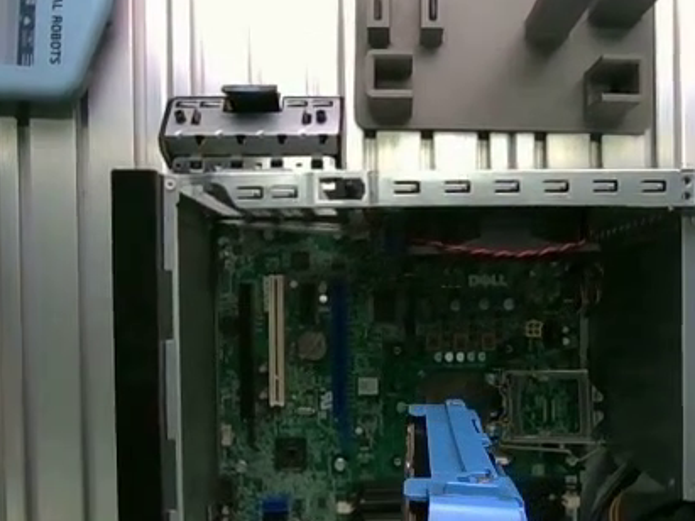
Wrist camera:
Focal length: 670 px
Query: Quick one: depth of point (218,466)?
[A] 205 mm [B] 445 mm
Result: B
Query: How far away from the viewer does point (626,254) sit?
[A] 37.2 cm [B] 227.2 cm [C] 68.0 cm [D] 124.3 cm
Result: A
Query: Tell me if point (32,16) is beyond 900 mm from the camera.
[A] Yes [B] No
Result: B
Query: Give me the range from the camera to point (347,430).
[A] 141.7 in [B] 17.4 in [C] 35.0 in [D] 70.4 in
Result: B
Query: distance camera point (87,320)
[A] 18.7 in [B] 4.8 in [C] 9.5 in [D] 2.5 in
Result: A
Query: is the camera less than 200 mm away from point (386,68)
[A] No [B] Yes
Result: A
